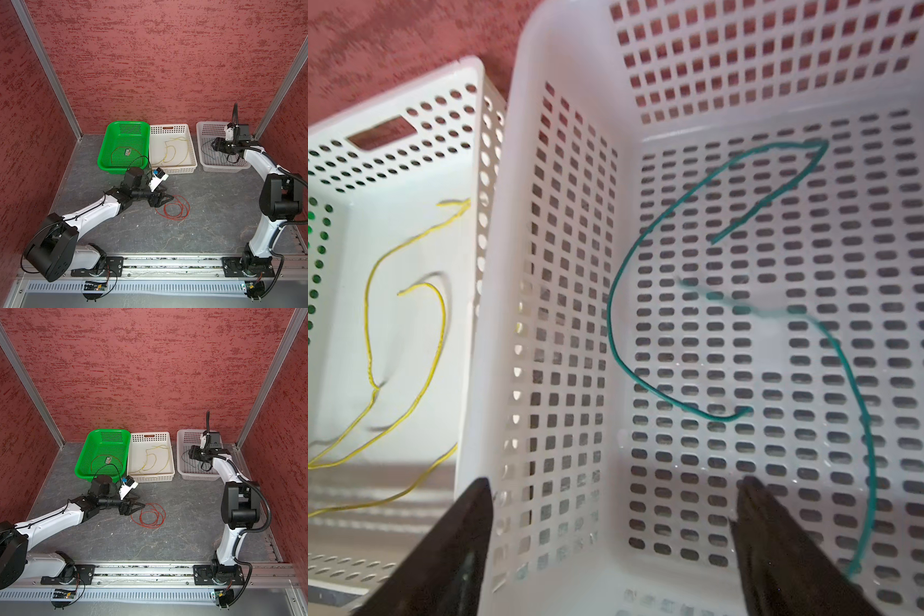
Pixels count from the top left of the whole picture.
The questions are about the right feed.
What left-right shift would put the TCP in line with the white slotted plastic basket at pixel x=770, y=44? I need it in m.
Answer: 0.096 right
How far forward must the end effector still travel before its fingertips draw level with the white slotted plastic basket at pixel x=770, y=44? I need it in m. Digits only.
Answer: 0.198
Vertically, in the tool's frame, how far is it from the tool tip's line to the white slotted plastic basket at pixel x=770, y=44? I need it in m.
Answer: 0.116 up
